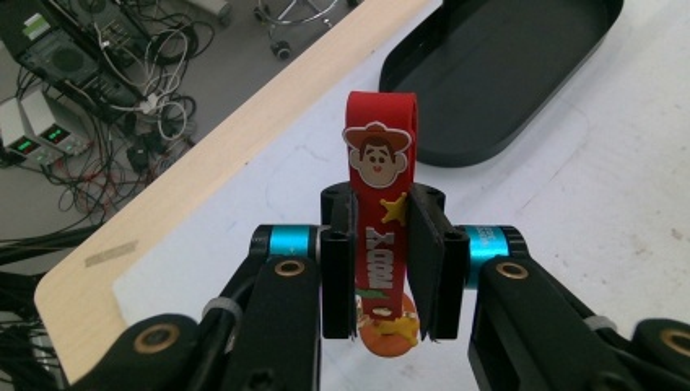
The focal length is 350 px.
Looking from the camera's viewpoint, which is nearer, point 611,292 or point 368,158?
point 368,158

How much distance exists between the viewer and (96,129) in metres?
1.311

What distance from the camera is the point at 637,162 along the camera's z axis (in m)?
0.318

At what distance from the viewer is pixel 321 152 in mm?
383

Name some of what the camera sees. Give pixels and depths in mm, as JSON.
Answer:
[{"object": "red strap", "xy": [381, 204], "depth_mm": 101}]

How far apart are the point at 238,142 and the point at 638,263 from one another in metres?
0.412

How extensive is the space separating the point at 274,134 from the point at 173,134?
997 millimetres

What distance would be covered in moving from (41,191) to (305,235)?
163.3cm

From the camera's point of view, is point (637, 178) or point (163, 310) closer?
point (637, 178)

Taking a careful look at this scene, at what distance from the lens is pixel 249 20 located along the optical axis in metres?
1.405

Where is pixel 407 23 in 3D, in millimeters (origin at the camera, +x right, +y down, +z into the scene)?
(77, -212, 434)

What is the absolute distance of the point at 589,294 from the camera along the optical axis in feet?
0.941

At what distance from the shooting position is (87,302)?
1.281 ft

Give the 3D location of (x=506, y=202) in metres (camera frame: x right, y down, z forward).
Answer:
(0.150, 0.007, 0.327)

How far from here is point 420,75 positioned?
0.394m

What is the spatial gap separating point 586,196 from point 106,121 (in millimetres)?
1466

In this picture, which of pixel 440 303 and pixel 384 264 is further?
pixel 384 264

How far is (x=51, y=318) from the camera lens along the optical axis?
15.47 inches
